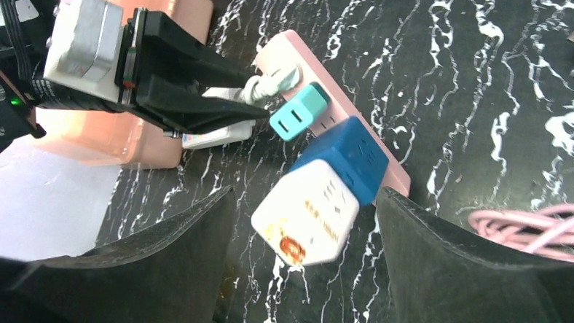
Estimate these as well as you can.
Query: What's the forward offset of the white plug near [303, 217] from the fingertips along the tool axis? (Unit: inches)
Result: 1.0 inches
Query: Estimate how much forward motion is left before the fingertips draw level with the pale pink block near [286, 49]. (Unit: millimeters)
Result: 169 millimeters
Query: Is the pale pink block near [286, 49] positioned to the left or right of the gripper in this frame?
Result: Left
